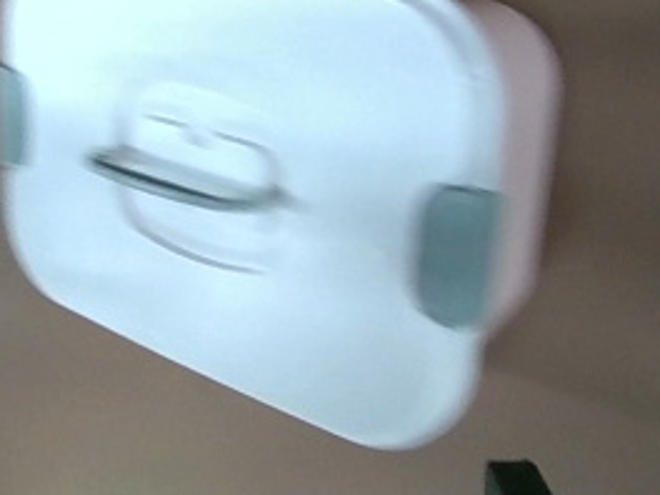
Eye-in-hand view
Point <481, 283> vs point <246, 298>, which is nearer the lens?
point <481, 283>
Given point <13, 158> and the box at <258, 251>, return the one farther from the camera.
point <13, 158>
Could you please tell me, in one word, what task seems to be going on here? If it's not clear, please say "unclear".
Unclear
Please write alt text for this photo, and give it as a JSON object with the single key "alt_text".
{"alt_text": "A blurry, tilted view of a pale container with a white lid, a handle and grey-green side clips on a brown surface."}
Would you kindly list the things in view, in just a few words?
lidded container, brown surface, dark gripper tip
